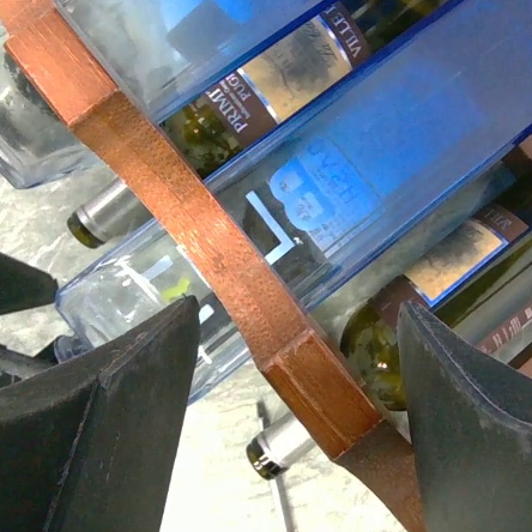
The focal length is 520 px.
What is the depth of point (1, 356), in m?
0.17
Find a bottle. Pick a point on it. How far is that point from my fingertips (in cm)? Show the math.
Where the fingertips would meet: at (296, 311), depth ≈ 14.9 cm
Bottle: at (530, 245), depth ≈ 30.4 cm
Forward = object depth - fingertip depth = 30.4 - 14.9 = 15.5 cm
Right of the fingertips ≈ 13.1 cm
Down from the fingertips ≈ -1.9 cm
Distance = √(forward² + right² + down²) = √(15.5² + 13.1² + (-1.9)²) = 20.4 cm
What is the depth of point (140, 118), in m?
0.12
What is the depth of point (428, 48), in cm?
19.0
